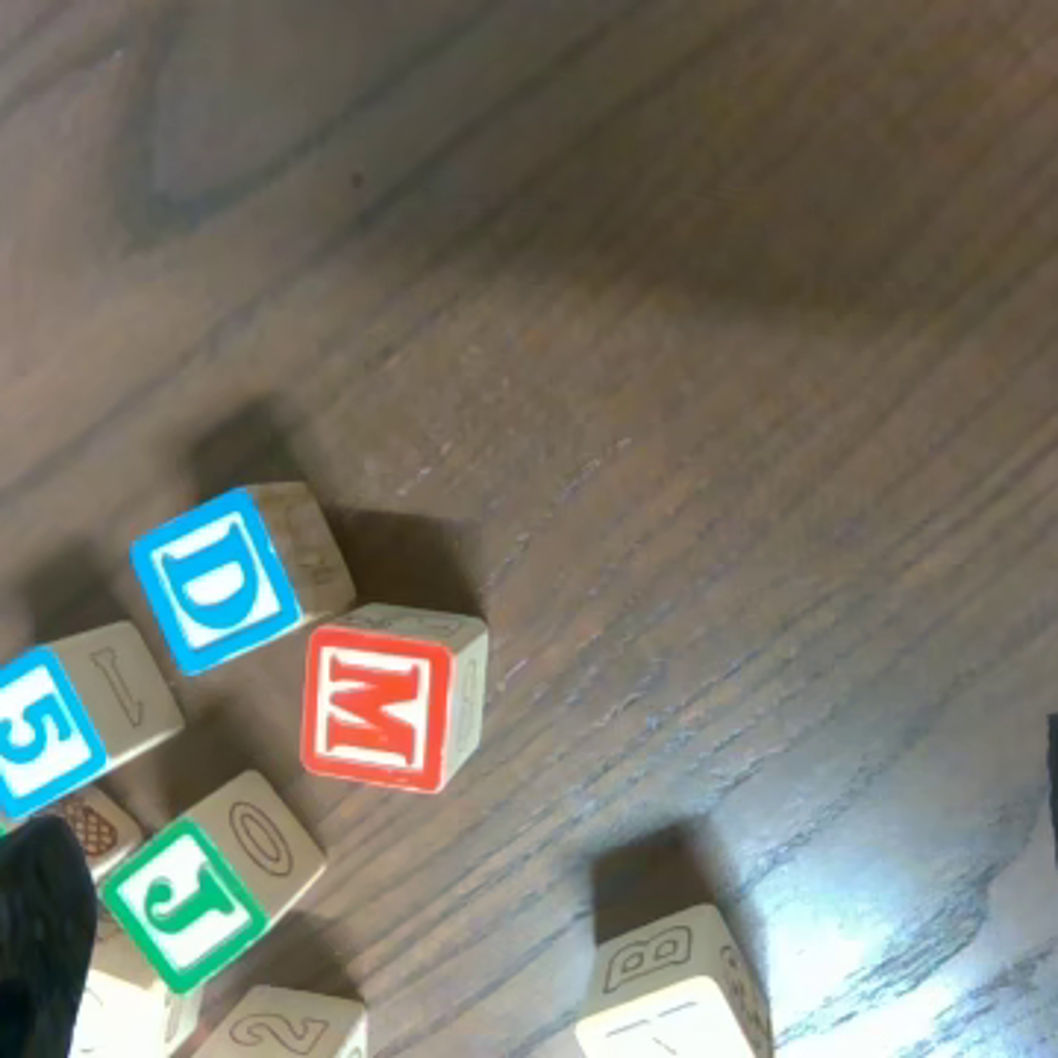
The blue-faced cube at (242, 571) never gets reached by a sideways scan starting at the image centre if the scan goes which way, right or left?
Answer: right
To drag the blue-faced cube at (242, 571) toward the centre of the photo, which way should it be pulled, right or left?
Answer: right
